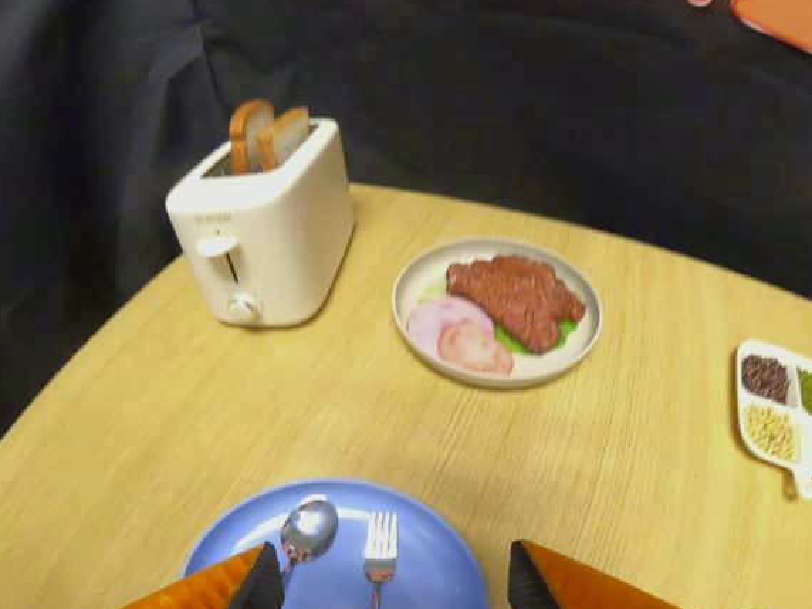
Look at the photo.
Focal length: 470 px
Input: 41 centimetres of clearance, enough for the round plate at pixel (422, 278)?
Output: Yes.
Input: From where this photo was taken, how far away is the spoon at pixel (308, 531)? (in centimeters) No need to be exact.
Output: 30 centimetres.
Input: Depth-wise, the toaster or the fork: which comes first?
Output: The fork.
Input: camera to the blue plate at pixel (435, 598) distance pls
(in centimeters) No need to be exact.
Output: 27 centimetres.
